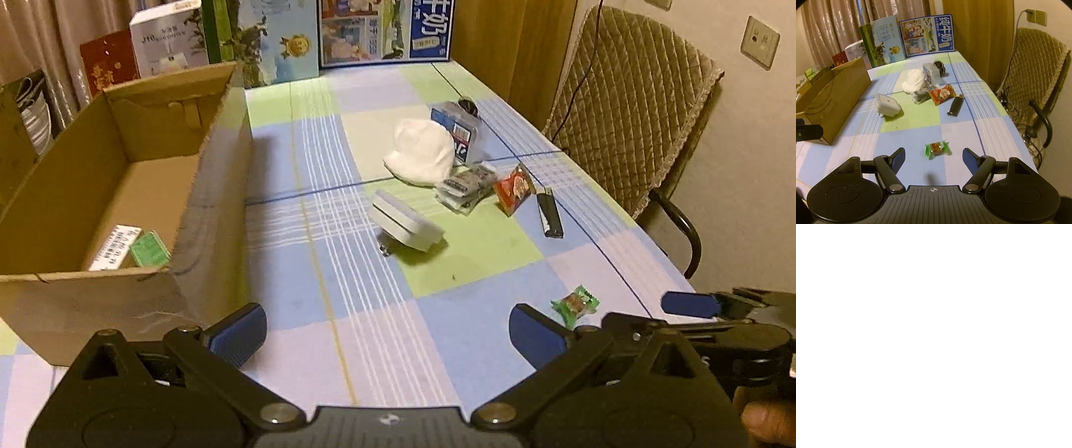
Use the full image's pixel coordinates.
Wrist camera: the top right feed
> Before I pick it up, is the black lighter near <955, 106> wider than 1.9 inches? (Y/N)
N
